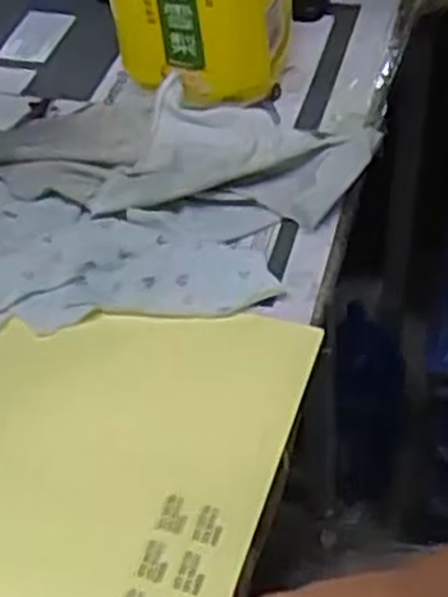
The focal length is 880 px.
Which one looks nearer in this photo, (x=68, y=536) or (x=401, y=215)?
(x=68, y=536)

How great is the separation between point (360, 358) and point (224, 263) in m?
0.620

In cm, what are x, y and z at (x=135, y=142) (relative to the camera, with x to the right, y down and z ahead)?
(-5.0, -8.7, 48.8)

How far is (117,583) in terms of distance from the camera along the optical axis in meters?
0.346

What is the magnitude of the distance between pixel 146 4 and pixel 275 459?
0.253 m

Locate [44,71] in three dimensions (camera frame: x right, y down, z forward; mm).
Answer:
(-117, -148, 569)

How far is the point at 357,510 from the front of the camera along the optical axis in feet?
3.805

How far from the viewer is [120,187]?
46.0cm

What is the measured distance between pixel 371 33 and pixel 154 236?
22.7 cm

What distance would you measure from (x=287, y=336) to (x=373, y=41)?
0.240m

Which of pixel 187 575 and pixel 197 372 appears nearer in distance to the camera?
pixel 187 575

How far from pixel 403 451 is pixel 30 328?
2.578 ft

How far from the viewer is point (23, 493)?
1.249 ft

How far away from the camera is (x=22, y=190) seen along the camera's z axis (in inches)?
18.98

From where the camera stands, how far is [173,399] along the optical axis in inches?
15.88

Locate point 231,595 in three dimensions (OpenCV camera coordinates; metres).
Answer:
(0.003, 0.112, 0.342)

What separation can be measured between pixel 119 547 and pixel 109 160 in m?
0.215

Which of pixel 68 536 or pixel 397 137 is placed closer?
pixel 68 536

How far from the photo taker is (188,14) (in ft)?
1.535

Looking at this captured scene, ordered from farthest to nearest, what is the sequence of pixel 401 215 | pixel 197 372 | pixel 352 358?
pixel 352 358 → pixel 401 215 → pixel 197 372

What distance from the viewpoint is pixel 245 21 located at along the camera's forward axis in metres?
0.478

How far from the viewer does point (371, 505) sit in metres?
1.159

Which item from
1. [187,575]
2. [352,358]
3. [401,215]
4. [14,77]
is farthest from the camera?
[352,358]
